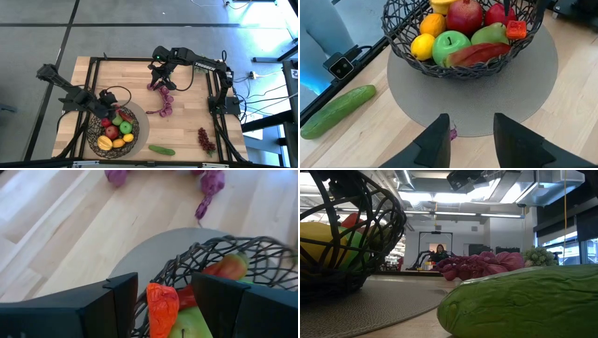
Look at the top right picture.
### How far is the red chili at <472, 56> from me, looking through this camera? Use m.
It's 0.354 m away.

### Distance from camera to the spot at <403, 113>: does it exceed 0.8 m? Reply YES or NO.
NO.

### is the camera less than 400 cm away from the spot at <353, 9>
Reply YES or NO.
YES.

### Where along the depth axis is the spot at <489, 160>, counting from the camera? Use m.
Looks like 0.351 m.

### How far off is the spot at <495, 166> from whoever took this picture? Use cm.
Somewhere near 34.5 cm.

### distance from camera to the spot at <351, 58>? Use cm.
Estimated at 48.1 cm.

